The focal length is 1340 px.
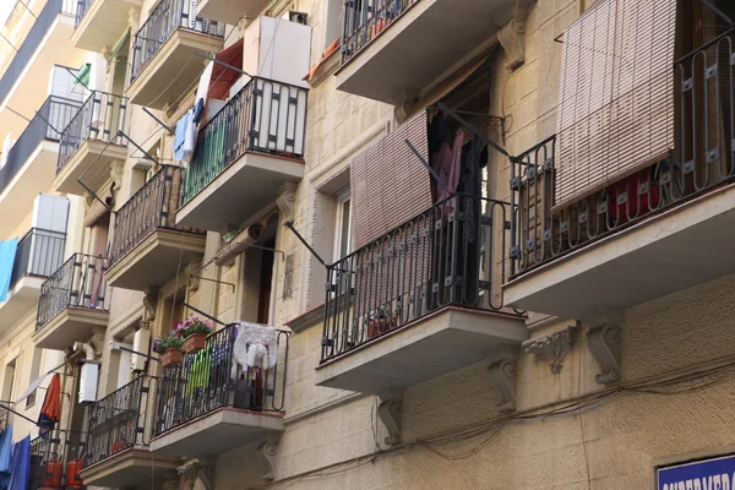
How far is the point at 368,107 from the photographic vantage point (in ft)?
49.8

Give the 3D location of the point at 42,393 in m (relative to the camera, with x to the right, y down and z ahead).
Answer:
(-6.98, 3.20, 28.81)

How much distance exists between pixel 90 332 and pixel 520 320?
50.8ft

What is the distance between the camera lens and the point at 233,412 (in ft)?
49.7

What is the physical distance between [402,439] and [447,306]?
93.8 inches

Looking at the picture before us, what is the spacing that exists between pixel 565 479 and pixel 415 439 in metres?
2.60

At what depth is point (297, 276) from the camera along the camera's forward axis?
631 inches

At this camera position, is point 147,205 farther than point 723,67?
Yes

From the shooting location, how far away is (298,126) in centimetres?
1681

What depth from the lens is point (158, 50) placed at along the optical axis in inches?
849

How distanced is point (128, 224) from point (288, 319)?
656 centimetres

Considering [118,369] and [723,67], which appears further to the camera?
[118,369]

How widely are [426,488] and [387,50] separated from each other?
4.32 m

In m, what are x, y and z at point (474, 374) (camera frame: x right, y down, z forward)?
(0.94, 1.13, 11.71)

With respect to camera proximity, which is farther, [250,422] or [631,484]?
[250,422]

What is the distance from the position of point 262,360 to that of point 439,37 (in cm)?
470

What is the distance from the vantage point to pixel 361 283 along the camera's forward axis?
12.9 metres

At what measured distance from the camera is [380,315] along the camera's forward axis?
12.4 meters

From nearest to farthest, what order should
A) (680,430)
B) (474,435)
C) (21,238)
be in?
1. (680,430)
2. (474,435)
3. (21,238)

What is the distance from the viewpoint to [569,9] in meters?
11.4

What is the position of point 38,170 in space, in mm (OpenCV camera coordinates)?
(-7899, -1780, 32219)

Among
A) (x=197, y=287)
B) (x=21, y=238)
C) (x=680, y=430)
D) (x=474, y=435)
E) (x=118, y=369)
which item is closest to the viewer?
(x=680, y=430)

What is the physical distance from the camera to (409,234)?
1220 centimetres
